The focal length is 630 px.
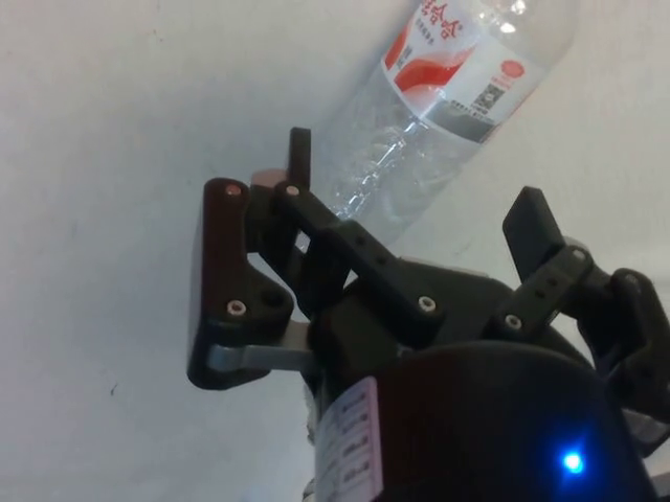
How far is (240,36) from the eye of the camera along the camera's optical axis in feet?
1.075

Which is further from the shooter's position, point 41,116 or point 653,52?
point 653,52

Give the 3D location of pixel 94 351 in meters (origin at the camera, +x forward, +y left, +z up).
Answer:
(0.482, 0.182, -0.067)

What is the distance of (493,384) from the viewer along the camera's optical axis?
0.112 meters

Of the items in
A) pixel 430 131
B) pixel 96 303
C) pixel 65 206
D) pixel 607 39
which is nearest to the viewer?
pixel 430 131

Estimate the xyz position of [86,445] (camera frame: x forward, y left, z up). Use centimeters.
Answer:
(56.8, 22.1, -16.2)

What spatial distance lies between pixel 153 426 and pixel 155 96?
1.063 feet

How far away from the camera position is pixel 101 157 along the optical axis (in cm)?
36.7

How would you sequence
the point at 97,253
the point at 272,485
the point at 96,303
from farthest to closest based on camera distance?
the point at 272,485, the point at 96,303, the point at 97,253

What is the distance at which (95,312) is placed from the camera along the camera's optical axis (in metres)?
0.453

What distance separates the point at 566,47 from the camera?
30.3cm

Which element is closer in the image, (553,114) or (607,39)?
(607,39)

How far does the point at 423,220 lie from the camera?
0.434m

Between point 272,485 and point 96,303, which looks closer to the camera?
point 96,303

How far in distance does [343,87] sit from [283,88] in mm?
34

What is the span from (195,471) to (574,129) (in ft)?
1.523

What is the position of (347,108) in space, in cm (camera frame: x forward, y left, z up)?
(36.2, -0.6, 8.8)

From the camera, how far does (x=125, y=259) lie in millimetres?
422

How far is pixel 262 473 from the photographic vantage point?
0.647 meters

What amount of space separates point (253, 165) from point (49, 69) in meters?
0.119

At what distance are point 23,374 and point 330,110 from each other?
0.317 m

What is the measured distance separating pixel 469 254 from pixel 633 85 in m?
0.152

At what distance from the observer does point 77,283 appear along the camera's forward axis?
0.432 metres
